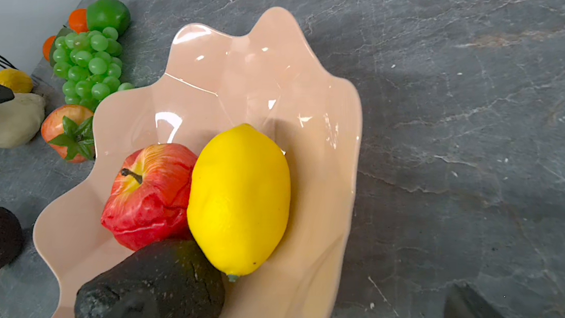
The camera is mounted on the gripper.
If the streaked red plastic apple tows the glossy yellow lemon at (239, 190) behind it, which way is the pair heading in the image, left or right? left
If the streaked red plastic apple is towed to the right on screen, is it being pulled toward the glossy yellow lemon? yes
